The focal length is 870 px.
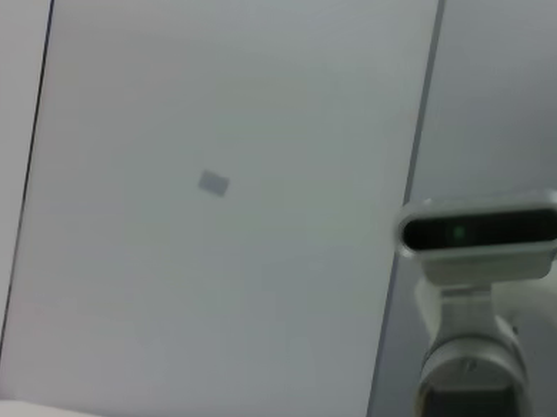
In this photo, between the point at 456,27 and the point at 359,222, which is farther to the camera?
the point at 456,27

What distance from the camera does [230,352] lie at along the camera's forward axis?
0.86 metres

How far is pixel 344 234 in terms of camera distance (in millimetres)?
850

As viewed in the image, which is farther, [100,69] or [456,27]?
[456,27]

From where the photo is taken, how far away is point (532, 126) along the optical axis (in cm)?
117.3

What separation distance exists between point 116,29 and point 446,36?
19.67 inches

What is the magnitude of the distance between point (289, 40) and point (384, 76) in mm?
99

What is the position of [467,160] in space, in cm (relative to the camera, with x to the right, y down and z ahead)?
(25.6, -6.5, 117.6)

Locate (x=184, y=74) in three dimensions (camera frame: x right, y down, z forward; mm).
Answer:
(-91, -130, 850)

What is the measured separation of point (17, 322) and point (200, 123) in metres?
0.26

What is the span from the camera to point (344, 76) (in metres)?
0.85

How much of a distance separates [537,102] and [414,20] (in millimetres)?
396

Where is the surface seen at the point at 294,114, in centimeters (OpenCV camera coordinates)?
(1.6, -9.1, 85.0)

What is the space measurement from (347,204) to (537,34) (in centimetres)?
47.8

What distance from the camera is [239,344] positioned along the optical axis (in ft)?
2.81

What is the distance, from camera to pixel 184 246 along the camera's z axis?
0.85 meters

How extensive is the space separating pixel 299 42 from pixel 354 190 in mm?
154

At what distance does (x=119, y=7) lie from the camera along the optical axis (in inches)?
33.35

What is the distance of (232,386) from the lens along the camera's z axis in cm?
85.7

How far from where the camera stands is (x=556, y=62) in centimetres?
116.8
